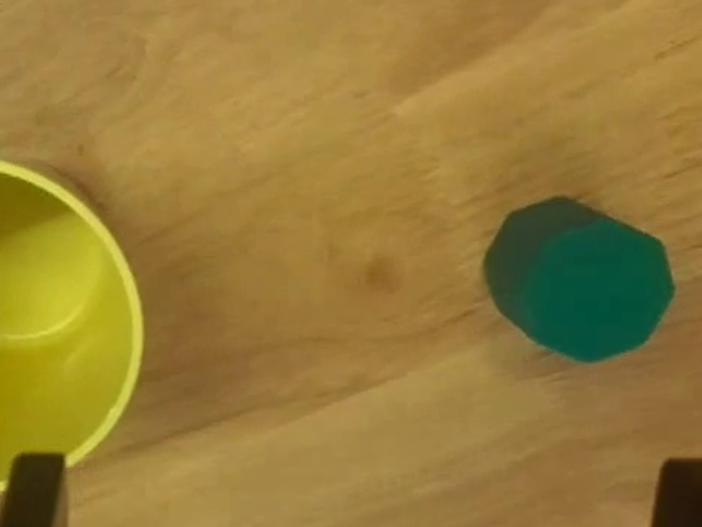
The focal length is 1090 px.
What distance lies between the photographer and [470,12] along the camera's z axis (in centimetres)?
32.0

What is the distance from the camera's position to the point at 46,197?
0.305 meters

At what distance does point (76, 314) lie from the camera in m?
0.313

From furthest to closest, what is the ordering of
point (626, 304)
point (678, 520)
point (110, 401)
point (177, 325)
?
point (177, 325), point (626, 304), point (110, 401), point (678, 520)

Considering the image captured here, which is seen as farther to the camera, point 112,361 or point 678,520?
point 112,361

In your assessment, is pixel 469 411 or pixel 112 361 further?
pixel 469 411

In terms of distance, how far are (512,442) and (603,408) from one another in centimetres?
2.9

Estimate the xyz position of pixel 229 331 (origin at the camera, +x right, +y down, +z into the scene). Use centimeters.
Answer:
(-3.6, 2.0, 32.7)

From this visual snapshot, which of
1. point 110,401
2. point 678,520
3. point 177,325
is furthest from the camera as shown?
point 177,325

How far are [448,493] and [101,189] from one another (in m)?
0.143

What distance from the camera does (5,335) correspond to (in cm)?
31.4

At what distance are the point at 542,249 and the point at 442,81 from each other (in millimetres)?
58

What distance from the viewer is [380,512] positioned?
1.137ft

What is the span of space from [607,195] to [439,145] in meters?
0.051

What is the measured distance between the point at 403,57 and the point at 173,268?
88mm

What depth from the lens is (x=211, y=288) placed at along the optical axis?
1.062 feet

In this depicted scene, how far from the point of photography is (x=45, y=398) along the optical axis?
0.282 metres

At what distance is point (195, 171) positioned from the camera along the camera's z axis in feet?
1.037

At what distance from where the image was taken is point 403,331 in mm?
335

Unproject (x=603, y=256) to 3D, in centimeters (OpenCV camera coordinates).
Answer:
(6.3, -0.1, 29.8)

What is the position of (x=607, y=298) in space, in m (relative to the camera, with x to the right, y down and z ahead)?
(0.065, 0.010, 0.301)

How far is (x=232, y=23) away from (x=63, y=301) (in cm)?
9.2

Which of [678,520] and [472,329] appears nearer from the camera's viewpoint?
[678,520]
